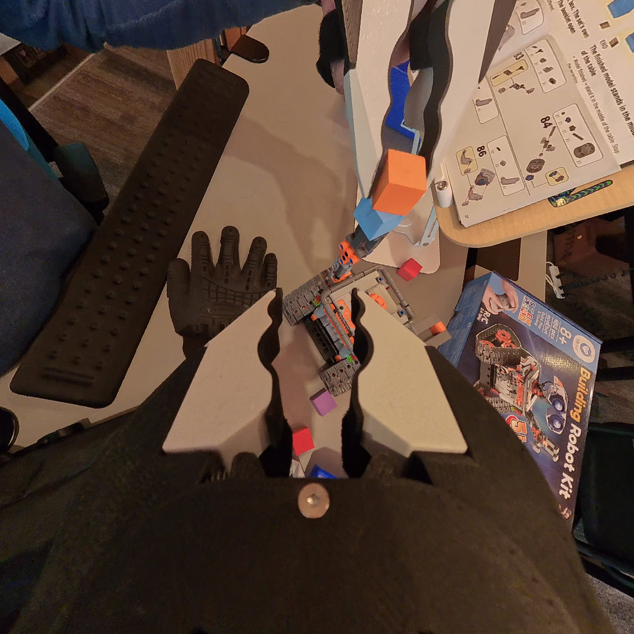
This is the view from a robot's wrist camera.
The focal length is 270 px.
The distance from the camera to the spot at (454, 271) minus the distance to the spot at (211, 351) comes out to 409mm.
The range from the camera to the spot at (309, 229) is 460mm.
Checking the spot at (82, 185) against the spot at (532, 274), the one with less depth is the spot at (532, 274).
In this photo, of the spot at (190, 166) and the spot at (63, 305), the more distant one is the spot at (190, 166).
